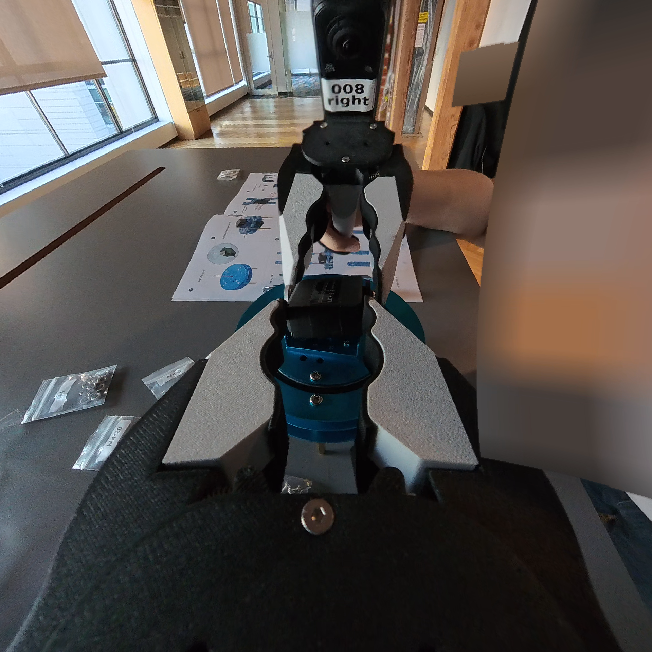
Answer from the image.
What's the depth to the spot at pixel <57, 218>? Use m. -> About 0.470 m
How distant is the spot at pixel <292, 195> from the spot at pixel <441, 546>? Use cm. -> About 21.4 cm
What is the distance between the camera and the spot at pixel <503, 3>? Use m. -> About 3.723 m
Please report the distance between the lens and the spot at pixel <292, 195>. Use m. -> About 0.205 m
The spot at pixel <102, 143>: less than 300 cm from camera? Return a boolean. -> False
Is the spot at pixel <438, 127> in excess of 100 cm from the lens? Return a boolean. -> True
